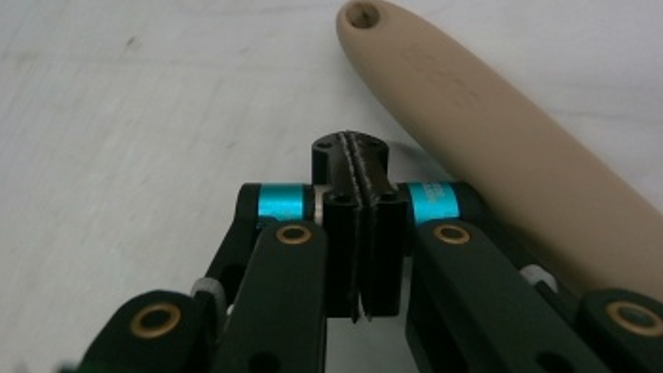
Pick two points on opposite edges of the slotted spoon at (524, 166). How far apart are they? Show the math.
Real size: about 1.9 cm
Edge pixels: (492, 205), (559, 127)
Size in the image = sqrt((559 - 492)^2 + (205 - 127)^2) = 103 px
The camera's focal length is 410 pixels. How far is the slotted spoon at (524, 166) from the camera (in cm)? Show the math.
Distance = focal length * real size / size in the image = 410 * 1.9 / 103 = 7.6 cm
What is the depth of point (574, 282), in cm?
6.7
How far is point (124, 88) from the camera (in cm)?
19.4
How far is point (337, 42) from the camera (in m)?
0.13
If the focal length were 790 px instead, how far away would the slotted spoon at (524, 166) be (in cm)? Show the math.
Distance = focal length * real size / size in the image = 790 * 1.9 / 103 = 14.6 cm
